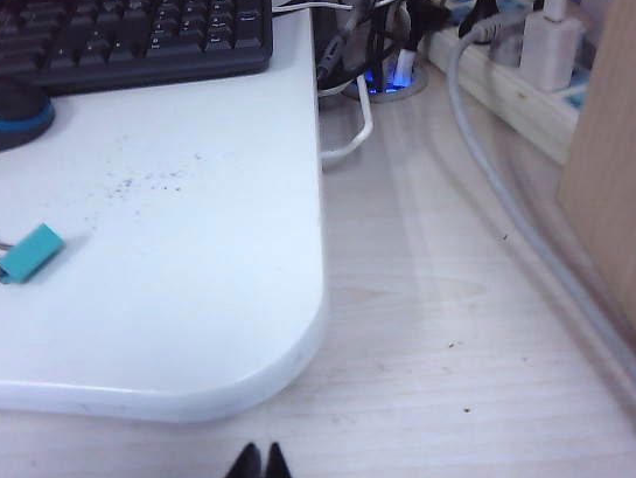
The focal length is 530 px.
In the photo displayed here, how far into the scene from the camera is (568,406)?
8.91 inches

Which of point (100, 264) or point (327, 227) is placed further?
point (327, 227)

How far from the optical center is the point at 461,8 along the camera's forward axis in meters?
0.450

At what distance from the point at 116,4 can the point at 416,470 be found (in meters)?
0.377

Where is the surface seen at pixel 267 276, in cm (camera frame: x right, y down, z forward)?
(-2.0, 1.5, 21.4)

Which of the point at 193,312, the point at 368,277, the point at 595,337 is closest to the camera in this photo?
the point at 193,312

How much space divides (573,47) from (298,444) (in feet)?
0.939

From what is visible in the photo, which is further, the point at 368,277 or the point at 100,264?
the point at 368,277

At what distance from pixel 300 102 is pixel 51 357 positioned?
199mm

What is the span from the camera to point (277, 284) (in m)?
0.211

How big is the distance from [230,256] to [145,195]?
68mm

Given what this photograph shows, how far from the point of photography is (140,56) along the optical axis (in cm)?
34.5

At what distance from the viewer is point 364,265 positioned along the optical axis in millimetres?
294

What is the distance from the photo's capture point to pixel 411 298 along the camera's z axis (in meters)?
0.274

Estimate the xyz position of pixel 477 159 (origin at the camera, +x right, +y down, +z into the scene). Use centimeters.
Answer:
(9.1, -4.5, 30.4)

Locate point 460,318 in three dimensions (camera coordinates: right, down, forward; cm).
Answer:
(7.0, 3.9, 26.2)

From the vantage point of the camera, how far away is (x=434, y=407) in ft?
0.751

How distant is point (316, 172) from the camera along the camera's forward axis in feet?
0.873

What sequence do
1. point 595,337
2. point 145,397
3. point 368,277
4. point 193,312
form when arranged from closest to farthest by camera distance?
point 145,397 → point 193,312 → point 595,337 → point 368,277

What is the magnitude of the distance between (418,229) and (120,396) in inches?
7.55

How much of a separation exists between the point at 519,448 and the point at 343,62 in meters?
0.317

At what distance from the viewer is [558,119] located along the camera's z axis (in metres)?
0.331

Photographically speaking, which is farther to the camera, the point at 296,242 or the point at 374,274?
the point at 374,274
